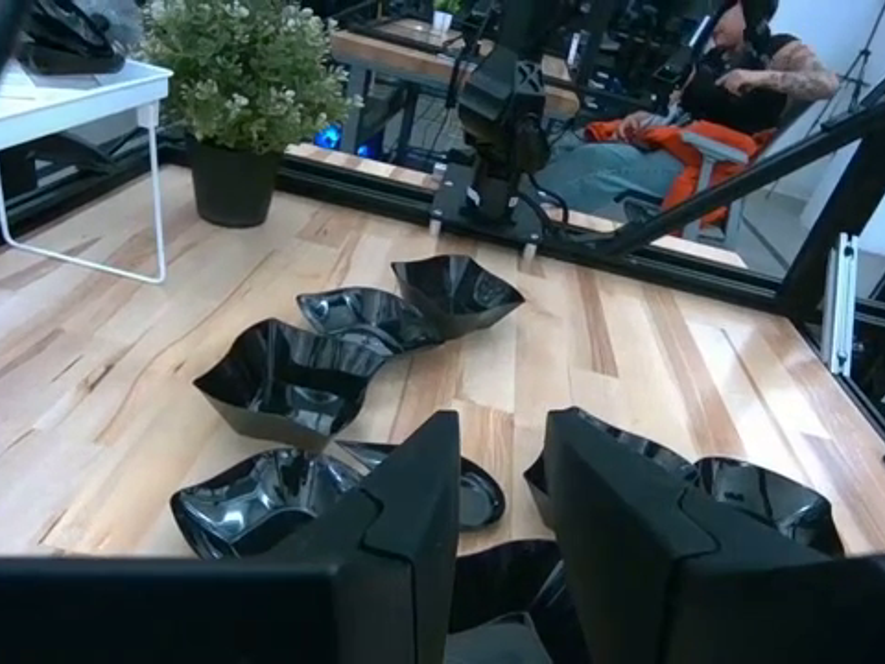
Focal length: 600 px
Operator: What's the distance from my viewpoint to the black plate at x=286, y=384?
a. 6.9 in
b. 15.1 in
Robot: b. 15.1 in
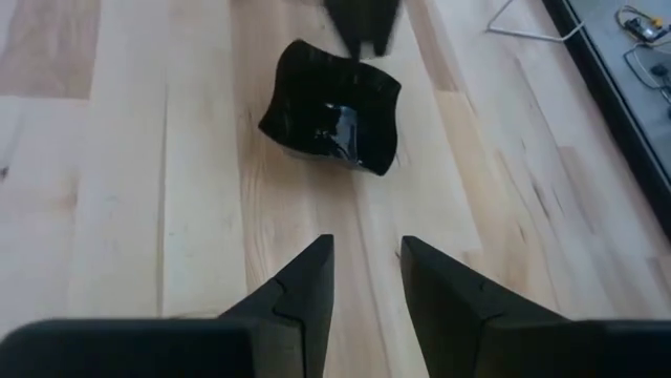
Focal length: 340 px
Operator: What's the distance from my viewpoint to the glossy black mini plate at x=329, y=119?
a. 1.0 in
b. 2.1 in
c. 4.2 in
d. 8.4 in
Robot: d. 8.4 in
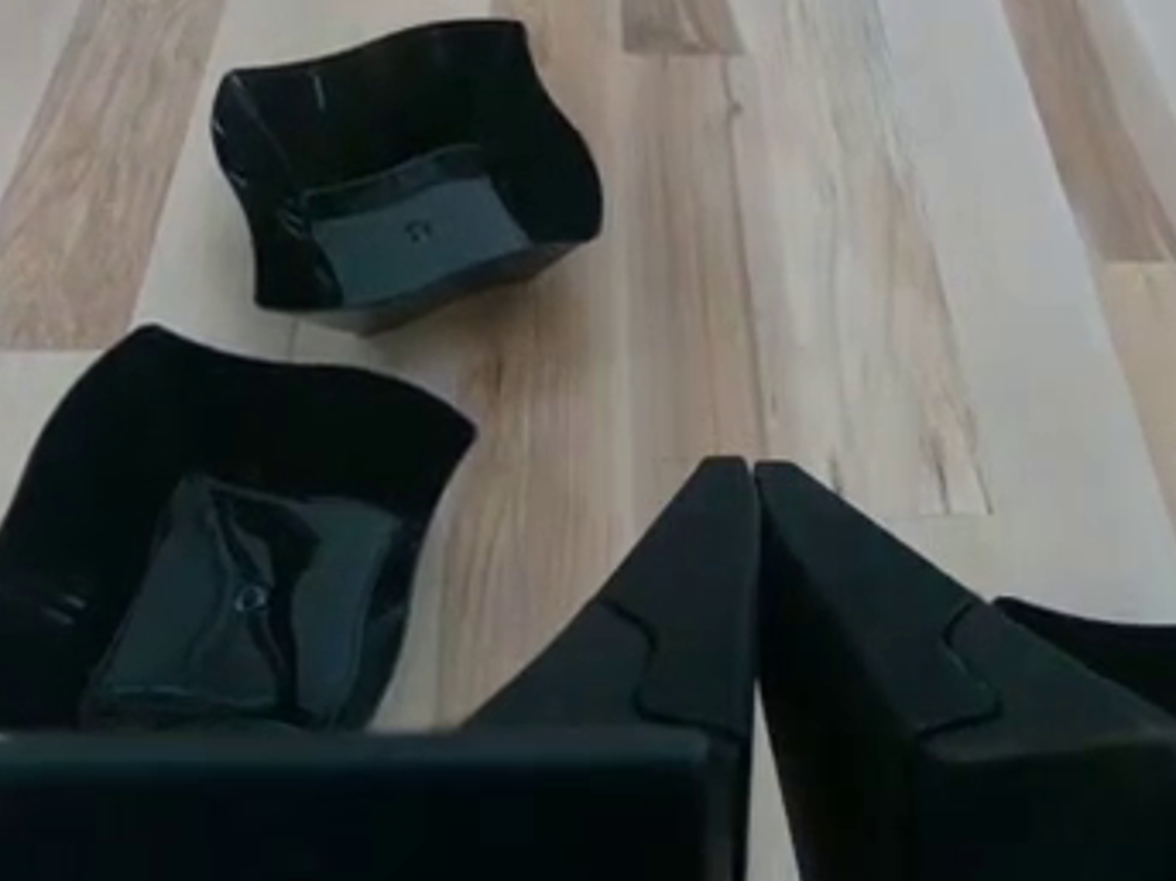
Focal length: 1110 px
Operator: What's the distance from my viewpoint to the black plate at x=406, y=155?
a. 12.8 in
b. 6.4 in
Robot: a. 12.8 in
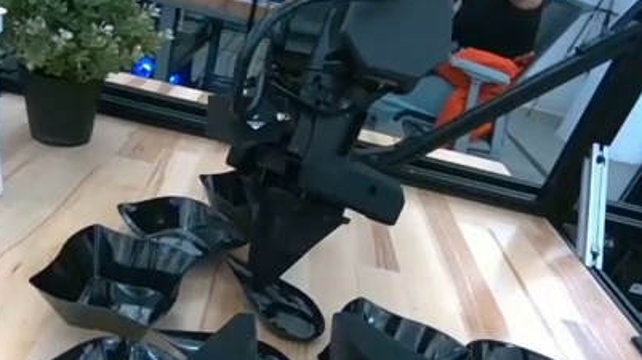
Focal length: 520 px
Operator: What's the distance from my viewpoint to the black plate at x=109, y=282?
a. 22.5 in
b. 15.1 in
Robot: b. 15.1 in
